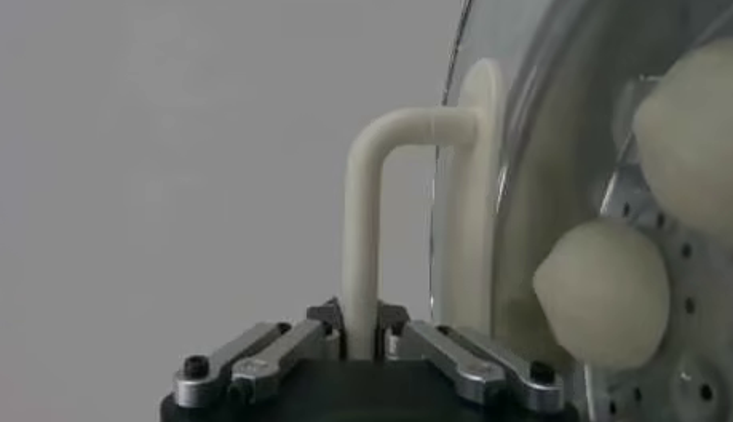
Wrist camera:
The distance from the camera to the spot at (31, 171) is 49.0 cm.
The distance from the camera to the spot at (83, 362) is 52.9 cm.
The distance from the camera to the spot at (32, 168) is 48.9 cm.
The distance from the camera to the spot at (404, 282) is 53.4 cm.
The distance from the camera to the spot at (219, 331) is 52.8 cm.
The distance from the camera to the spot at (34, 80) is 47.3 cm.
